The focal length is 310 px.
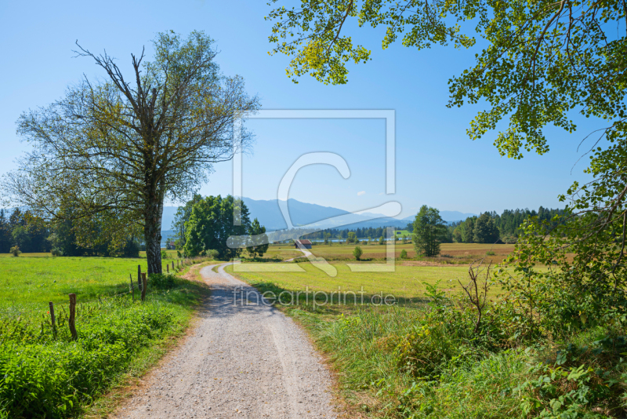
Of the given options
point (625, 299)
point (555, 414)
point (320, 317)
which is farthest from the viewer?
point (320, 317)

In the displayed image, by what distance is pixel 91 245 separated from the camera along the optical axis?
16.6 m

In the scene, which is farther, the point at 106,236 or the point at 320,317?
the point at 106,236

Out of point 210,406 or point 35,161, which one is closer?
point 210,406

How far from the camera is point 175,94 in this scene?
16.9m

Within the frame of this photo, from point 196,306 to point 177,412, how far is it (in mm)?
8838

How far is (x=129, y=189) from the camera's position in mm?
16594

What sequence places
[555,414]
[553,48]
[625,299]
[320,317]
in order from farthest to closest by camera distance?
1. [320,317]
2. [553,48]
3. [625,299]
4. [555,414]

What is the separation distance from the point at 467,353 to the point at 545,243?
2.12 m

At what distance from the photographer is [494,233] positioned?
233 feet

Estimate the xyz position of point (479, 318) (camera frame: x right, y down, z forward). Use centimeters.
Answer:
(280, 185, 532)

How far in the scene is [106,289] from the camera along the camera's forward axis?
15.5 m

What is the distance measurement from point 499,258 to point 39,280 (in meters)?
42.1

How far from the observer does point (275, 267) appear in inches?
1421

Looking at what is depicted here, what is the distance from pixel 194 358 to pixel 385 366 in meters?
4.04

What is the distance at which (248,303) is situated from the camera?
13.6 m

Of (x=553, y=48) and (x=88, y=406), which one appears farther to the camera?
(x=553, y=48)

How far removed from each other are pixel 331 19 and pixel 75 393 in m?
8.56

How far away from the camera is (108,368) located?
18.2 ft

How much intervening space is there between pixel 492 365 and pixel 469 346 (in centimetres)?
99

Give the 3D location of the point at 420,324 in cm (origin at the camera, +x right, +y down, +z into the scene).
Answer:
(202, 217, 594)

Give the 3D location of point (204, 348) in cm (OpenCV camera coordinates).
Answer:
(-258, 330, 747)

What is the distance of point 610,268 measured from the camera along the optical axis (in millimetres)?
4508
